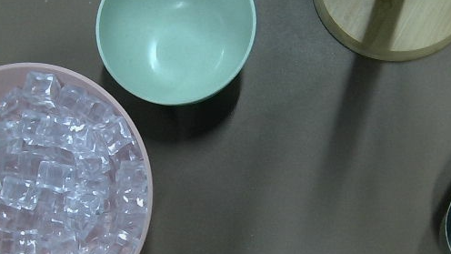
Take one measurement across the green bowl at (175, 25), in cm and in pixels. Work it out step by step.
Physical size: about 13.3 cm
Edges: (96, 35), (254, 35)
Size in pixels = 254 - 96 = 158 px
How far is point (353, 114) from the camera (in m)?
0.386
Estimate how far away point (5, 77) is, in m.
0.332
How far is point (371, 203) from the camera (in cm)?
37.8
